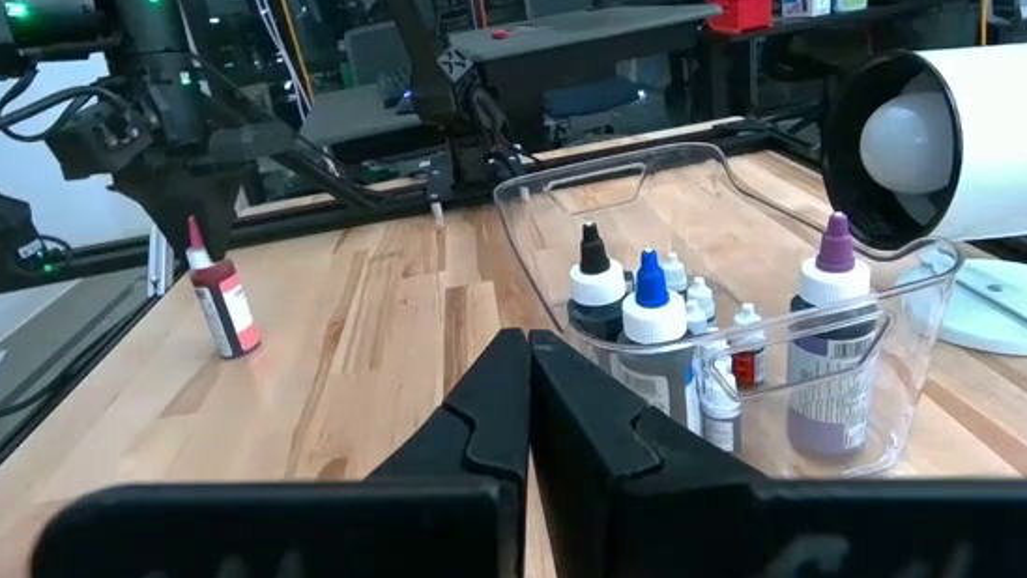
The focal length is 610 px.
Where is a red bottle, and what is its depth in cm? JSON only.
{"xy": [212, 275], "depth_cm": 47.6}
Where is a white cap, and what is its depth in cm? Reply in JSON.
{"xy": [599, 290], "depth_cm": 30.8}
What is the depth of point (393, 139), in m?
1.076
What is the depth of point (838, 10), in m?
2.588
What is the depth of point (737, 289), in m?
0.462
